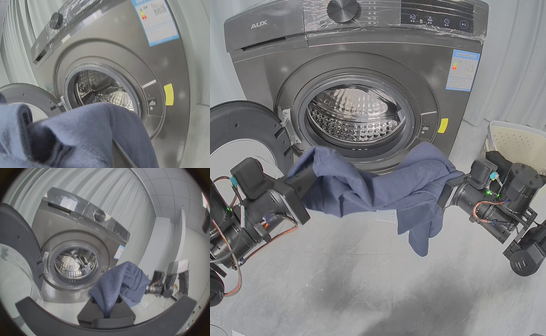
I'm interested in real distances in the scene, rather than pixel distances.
Q: Length of the straight line joining the spot at (99, 79) and the spot at (168, 65)?
A: 49.1 cm
Q: Would the spot at (177, 25) be more than 30 cm from the camera in this shot?
A: no
Q: From where this photo was taken, how far away is the spot at (99, 79)?
A: 64.3 cm
Q: Who's closer to the camera, the spot at (169, 128) or the spot at (168, 65)?
A: the spot at (168, 65)
Q: Tell me the distance from the viewpoint to the spot at (103, 98).
A: 68.7 cm
Q: So how far is the spot at (100, 51) from the spot at (177, 25)?
A: 19.6 cm
